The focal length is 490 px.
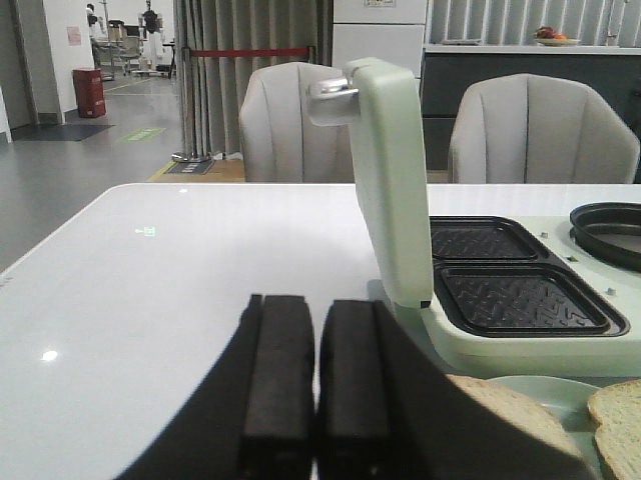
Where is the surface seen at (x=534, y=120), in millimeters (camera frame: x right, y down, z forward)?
(584, -268, 1358)

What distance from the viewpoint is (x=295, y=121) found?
171.3cm

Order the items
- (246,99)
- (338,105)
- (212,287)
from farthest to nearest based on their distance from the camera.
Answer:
(246,99), (212,287), (338,105)

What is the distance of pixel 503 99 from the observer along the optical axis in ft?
4.421

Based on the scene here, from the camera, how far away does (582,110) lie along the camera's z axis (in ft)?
4.310

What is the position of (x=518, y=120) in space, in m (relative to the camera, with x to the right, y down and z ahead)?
(0.540, -0.268, 1.357)

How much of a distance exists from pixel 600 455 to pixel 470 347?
9.8cm

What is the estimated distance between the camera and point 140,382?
15.54 inches

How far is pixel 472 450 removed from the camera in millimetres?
65

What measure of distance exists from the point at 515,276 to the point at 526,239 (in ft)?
0.279

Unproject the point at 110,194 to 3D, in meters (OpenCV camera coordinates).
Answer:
(-0.356, -0.040, 0.835)

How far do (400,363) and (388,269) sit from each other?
0.258 m

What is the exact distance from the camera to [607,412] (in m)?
0.330

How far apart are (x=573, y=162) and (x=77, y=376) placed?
1.305 metres

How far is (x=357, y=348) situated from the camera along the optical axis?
0.313ft

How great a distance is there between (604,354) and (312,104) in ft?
0.918

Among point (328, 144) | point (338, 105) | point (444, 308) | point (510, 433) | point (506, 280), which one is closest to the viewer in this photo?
point (510, 433)

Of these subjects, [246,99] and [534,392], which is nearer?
[534,392]

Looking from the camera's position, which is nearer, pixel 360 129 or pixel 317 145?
pixel 360 129

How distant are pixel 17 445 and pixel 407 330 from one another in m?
0.312

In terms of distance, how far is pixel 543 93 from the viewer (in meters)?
1.352

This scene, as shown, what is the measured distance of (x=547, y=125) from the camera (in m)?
1.345
